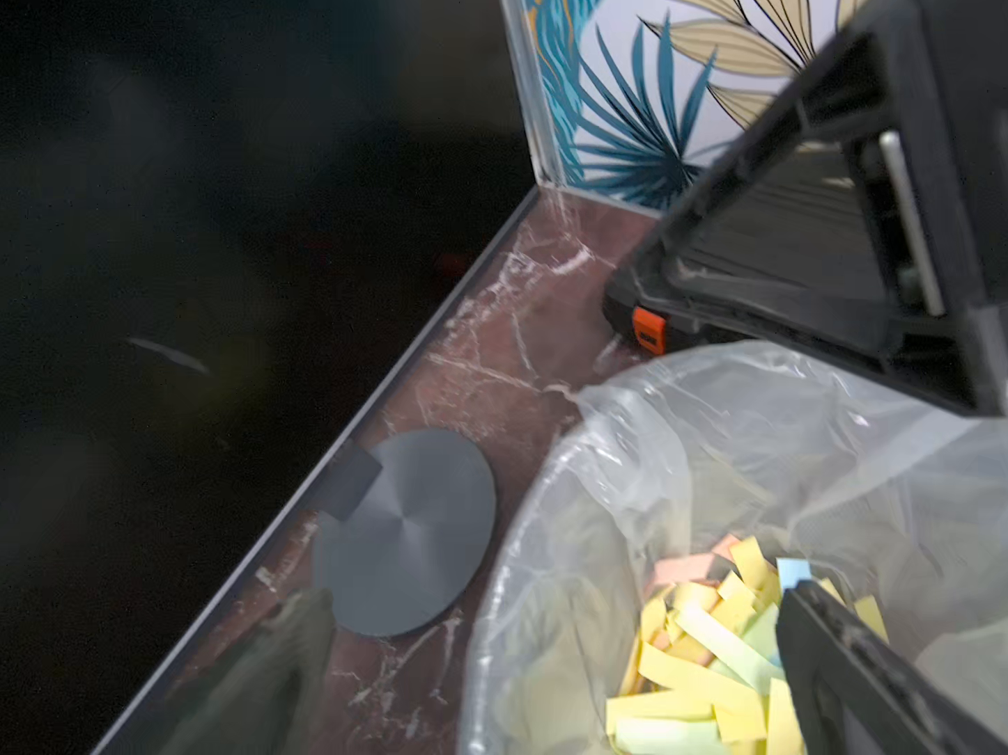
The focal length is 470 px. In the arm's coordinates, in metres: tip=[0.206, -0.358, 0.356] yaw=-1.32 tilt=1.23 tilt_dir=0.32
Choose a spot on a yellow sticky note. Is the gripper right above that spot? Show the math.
Yellow sticky note: at (663, 704)
Going straight down, the gripper lands at: (636, 735)
Error right in the image ≈ 0.018 m
Error up in the image ≈ 0.014 m
Image right, in the arm's axes = (cos(yaw), sin(yaw)) = (cos(-1.32), sin(-1.32)) = (0.248, -0.969)
Image up, in the arm's axes = (-sin(yaw), cos(yaw)) = (0.969, 0.248)
Move = error right × image right + error up × image up = 0.018 × (0.248, -0.969) + 0.014 × (0.969, 0.248) = (0.018, -0.014) m
New position = tip + move = (0.206, -0.358) + (0.018, -0.014) = (0.224, -0.372) m
Length of the move = √(0.018² + (-0.014)²) = 0.023 m
Lined up (within 0.02 m)? 0.023 ≥ 0.02, so no
